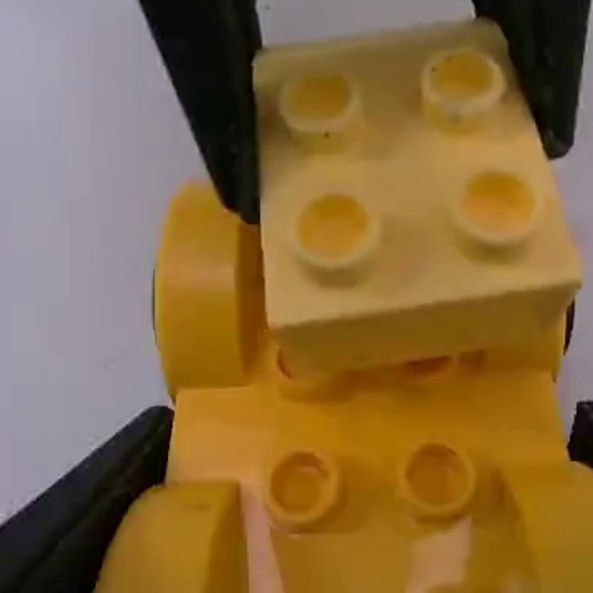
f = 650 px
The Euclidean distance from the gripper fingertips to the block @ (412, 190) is 4.4cm.
